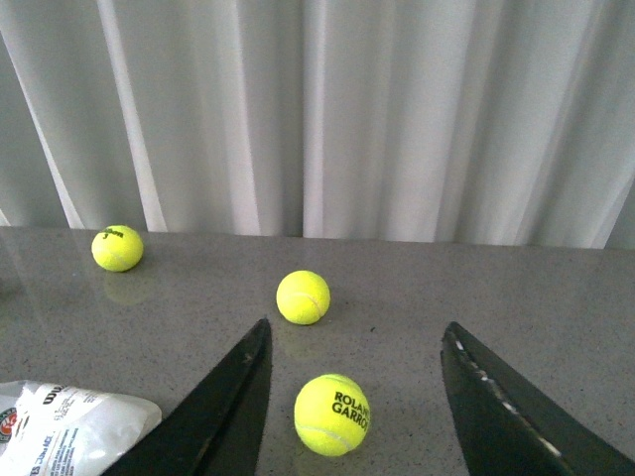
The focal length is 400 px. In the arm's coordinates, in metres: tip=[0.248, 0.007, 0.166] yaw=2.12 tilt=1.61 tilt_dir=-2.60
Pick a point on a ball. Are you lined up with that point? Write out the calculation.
Ball: pixel (331, 412)
Spot straight below the gripper: below the picture
Gap right in the picture ~ 0.000 m
Gap up in the picture ~ 0.147 m
Picture right, in the arm's axes = (cos(yaw), sin(yaw)) = (cos(2.12), sin(2.12)) = (-0.522, 0.853)
Picture up, in the arm's axes = (-sin(yaw), cos(yaw)) = (-0.853, -0.522)
Move = gap right * picture right + gap up * picture up = 0.000 * (-0.522, 0.853) + 0.147 * (-0.853, -0.522) = (-0.125, -0.077) m
Target = tip + move = (0.248, 0.007) + (-0.125, -0.077) = (0.123, -0.070) m
Distance to move = sqrt((-0.125)**2 + (-0.077)**2) = 0.147 m
Lined up (within 0.02 m)? 0.147 >= 0.02, so no
